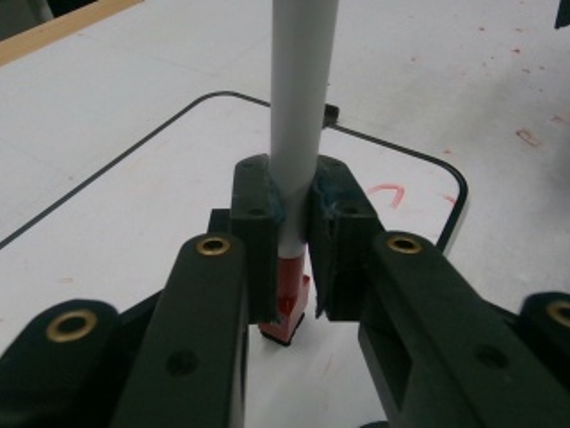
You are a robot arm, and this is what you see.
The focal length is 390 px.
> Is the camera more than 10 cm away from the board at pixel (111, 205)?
Yes
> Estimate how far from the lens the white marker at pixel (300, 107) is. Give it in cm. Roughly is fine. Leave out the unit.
8
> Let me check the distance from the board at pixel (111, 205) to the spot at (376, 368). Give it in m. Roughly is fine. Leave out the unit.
0.14
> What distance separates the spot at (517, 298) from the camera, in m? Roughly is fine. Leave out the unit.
0.15
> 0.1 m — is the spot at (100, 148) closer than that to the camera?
No
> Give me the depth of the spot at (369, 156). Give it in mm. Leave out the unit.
198
